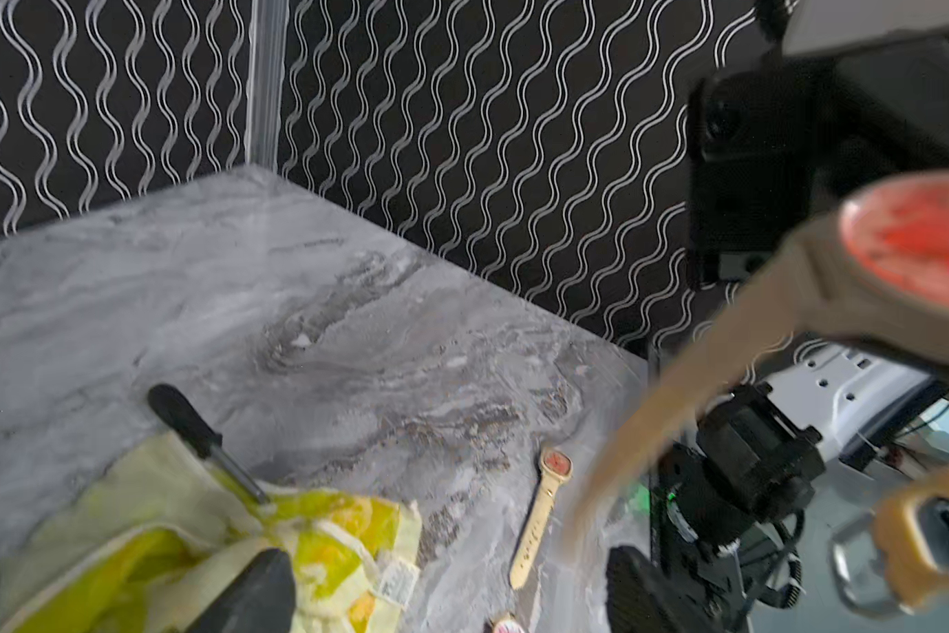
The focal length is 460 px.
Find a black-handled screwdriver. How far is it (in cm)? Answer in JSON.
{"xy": [168, 401], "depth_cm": 38.2}
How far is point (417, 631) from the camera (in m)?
0.324
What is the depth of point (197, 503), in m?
0.336
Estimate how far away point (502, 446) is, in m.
0.479
